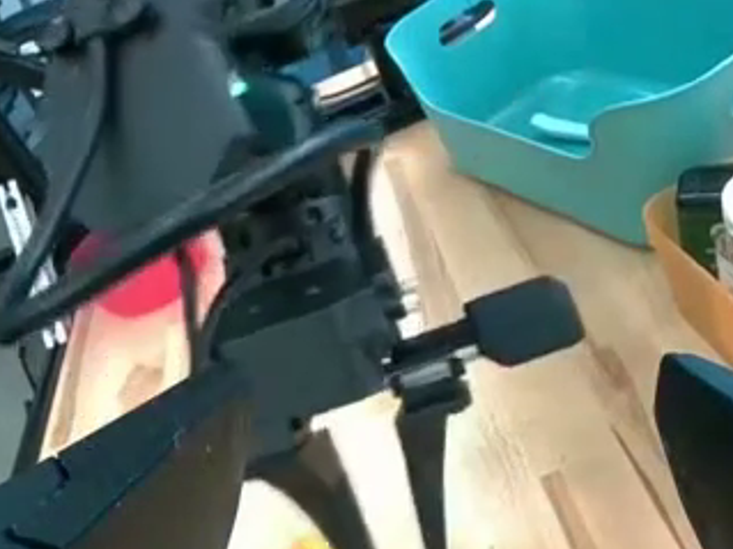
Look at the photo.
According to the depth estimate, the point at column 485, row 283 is 499 mm from the camera.
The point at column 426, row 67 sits 600 mm from the camera.
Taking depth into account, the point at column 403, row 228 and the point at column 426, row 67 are 134 mm apart.
